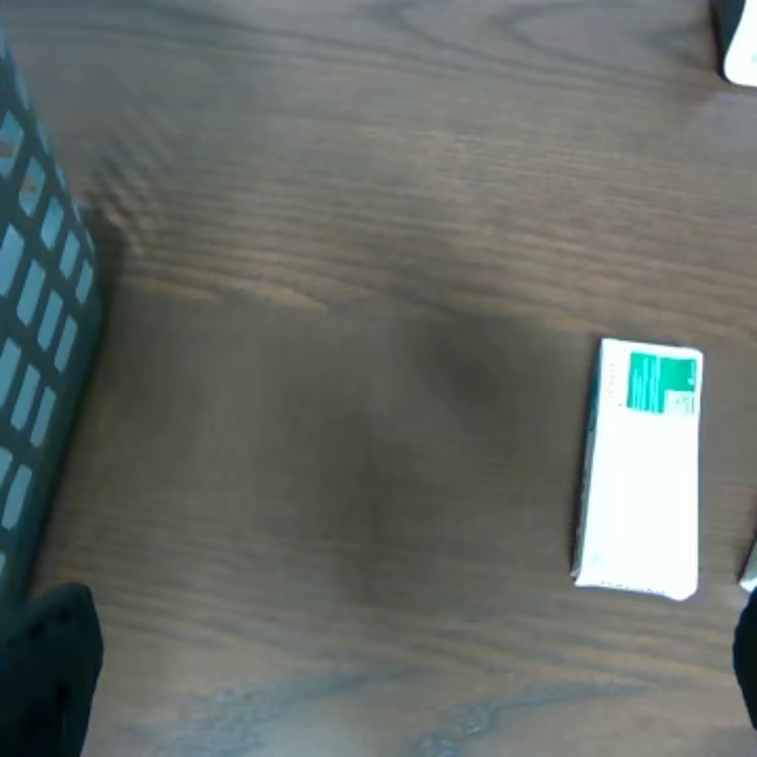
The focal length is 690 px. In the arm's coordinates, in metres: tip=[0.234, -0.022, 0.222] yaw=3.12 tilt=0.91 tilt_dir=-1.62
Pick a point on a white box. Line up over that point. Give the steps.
White box: pixel (638, 497)
Spot straight below the gripper: (387, 682)
Gap right in the picture ≈ 0.112 m
Gap up in the picture ≈ 0.079 m
Picture right, in the arm's axes = (cos(yaw), sin(yaw)) = (cos(3.12), sin(3.12)) = (-1.000, 0.022)
Picture up, in the arm's axes = (-sin(yaw), cos(yaw)) = (-0.022, -1.000)
Move = gap right × picture right + gap up × picture up = 0.112 × (-1.000, 0.022) + 0.079 × (-0.022, -1.000) = (-0.114, -0.077) m
Goal = tip + move = (0.234, -0.022) + (-0.114, -0.077) = (0.120, -0.099) m
Length of the move = √((-0.114)² + (-0.077)²) = 0.138 m
Lined up to begin with (within 0.02 m)? 0.138 ≥ 0.02, so no
